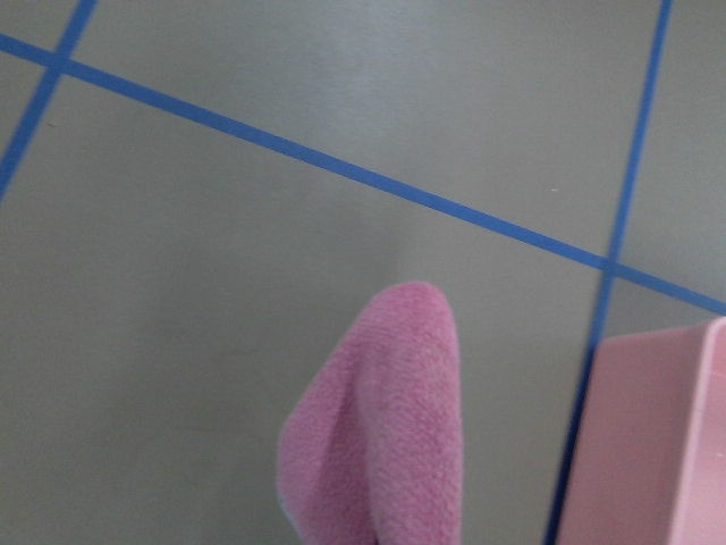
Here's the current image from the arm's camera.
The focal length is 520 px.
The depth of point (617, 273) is 40 centimeters.
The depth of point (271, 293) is 33 centimeters.
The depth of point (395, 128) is 37 centimeters.
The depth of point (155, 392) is 31 centimeters.
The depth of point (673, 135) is 42 centimeters.
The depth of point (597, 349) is 38 centimeters.
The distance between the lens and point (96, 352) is 30 centimeters.
